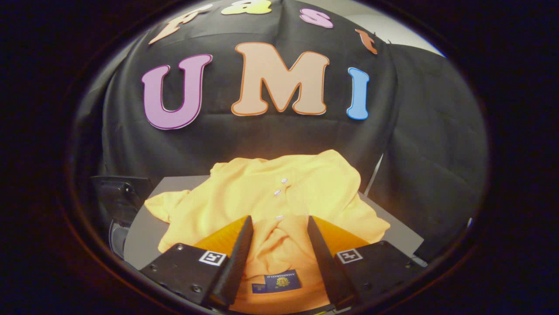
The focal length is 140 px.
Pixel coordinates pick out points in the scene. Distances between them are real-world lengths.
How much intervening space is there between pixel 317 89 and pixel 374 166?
24.14 inches

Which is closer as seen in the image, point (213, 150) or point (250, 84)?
point (250, 84)

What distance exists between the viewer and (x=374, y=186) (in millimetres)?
786

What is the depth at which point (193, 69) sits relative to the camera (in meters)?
0.28

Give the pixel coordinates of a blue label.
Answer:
(282, 281)

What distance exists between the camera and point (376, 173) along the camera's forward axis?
0.77 metres

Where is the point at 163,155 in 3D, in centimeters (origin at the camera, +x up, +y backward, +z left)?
(3.1, -40.0, 45.2)

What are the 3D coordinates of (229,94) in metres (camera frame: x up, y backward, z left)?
(0.243, -0.371, 0.164)

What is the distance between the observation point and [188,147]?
422 millimetres

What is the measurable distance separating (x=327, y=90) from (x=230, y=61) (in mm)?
357

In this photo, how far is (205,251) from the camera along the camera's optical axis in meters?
0.06

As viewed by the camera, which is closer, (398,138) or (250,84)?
(250,84)

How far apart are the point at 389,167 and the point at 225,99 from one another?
2.968ft

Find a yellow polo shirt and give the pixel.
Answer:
(270,193)

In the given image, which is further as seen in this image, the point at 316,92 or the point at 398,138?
the point at 398,138

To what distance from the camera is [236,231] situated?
4.11 inches

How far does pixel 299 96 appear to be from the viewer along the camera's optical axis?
1.416ft

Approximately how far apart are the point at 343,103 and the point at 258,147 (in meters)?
0.39

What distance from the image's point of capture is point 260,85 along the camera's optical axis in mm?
378
